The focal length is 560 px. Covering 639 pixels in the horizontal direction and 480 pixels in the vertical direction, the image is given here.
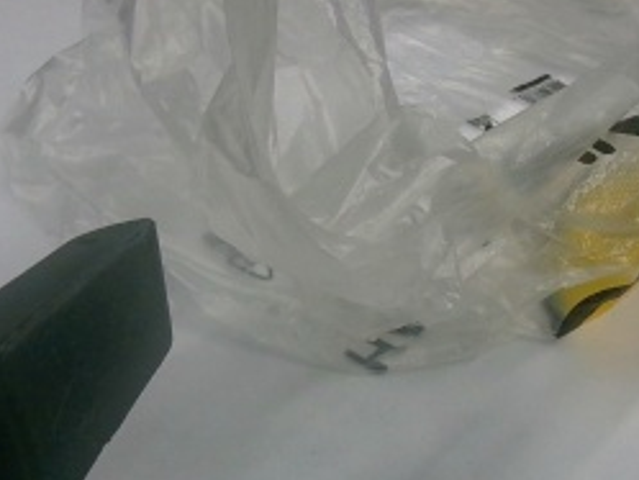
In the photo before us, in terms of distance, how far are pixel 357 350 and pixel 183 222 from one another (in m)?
0.078

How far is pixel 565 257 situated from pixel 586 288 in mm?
12

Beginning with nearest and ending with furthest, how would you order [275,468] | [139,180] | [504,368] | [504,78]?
[275,468], [504,368], [139,180], [504,78]

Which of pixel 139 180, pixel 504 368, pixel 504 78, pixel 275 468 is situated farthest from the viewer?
pixel 504 78

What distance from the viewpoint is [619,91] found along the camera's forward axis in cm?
17.5

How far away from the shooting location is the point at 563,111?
0.168 meters

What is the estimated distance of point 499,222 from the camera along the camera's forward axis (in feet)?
0.534

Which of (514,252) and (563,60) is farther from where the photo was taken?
(563,60)

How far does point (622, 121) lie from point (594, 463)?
0.109 meters

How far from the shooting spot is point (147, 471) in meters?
0.153

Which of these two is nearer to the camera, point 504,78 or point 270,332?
point 270,332

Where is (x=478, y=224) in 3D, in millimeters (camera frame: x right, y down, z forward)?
(47, -5, 161)

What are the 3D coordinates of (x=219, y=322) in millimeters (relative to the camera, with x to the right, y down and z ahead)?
(-32, 27, 188)

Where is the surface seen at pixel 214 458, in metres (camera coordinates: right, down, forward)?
(-0.028, 0.060, 0.155)

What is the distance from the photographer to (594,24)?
30.6cm

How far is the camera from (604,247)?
0.156 metres

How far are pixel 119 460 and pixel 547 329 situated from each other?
13.5 cm

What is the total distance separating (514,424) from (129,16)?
0.178 m

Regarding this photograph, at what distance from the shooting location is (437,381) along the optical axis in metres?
0.171

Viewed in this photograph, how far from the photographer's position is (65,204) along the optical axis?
213mm

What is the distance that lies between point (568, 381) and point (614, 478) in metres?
0.032

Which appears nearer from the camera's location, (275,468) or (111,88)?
(275,468)

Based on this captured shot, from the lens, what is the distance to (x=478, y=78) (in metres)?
0.291
